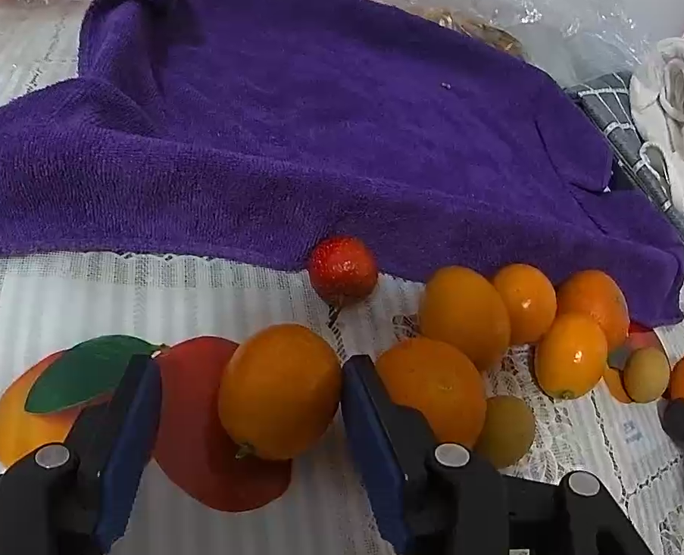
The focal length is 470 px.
What's the depth to point (181, 82)?
[A] 341 millimeters
[B] 110 millimeters
[C] 194 millimeters

[C] 194 millimeters

Tell me the distance from the viewpoint to point (466, 157).
[A] 677 millimeters
[B] 255 millimeters
[C] 416 millimeters
[D] 1104 millimeters

[B] 255 millimeters

Along the viewing direction, how far away is point (245, 15)?
[A] 147 millimeters
[B] 49 millimeters
[C] 85 millimeters
[D] 256 millimeters

[D] 256 millimeters

How much farther from the viewer is point (182, 383) than point (74, 517)?
[A] 64 millimeters
[B] 31 millimeters
[C] 15 millimeters
[D] 7 millimeters

[A] 64 millimeters

So how far away from us is point (423, 466) in this picture?
[A] 79 millimeters
[B] 154 millimeters

[A] 79 millimeters

